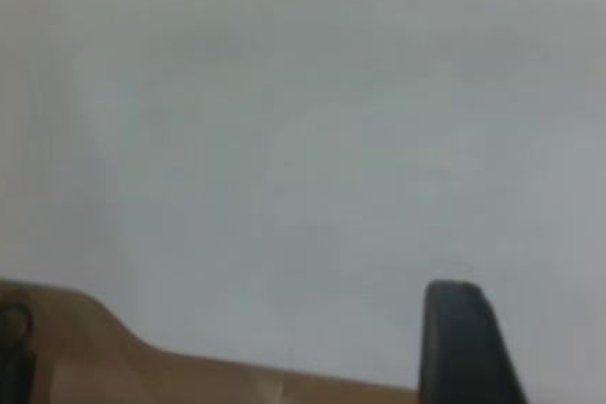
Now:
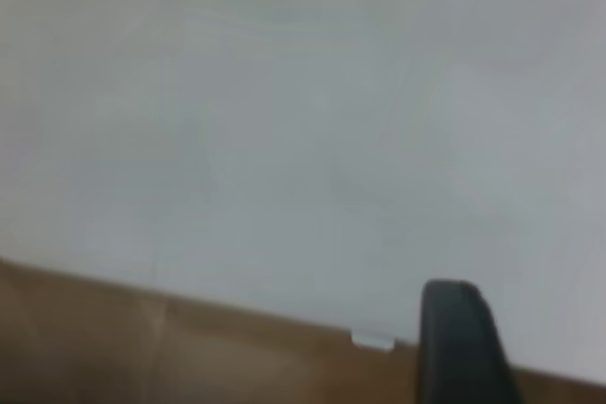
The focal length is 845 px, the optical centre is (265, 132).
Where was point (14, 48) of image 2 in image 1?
[154, 160]
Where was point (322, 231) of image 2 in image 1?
hidden
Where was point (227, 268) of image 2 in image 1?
[359, 346]
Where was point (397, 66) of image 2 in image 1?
[498, 148]
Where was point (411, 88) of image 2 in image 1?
[514, 168]
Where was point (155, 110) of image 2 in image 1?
[280, 206]
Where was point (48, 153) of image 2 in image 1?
[190, 252]
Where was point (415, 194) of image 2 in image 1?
[528, 267]
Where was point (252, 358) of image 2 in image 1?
out of view
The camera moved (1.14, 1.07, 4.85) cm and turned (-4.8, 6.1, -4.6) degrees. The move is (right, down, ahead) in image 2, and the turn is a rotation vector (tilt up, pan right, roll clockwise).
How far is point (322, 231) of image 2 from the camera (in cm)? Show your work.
Same point in image 1: hidden, so can't triangulate
Depth ≈ 40.4 cm
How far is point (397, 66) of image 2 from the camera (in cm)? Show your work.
Same point in image 1: (498, 148)
Lens distortion: small
Without the rotation = (498, 148) rotated by (4.8, -6.1, 4.6) degrees = (405, 92)
Shift in y = 92 - 66 = 26 px
Pixels from centre = 92 - 132 = -40 px
Depth = (focal length · move down - pixels from centre · move ahead) / shift = (845 · 1.07 - (-40) · 4.85) / 26 = (904.15 - (-194)) / 26 = 1098.15 / 26 = 42.2 cm
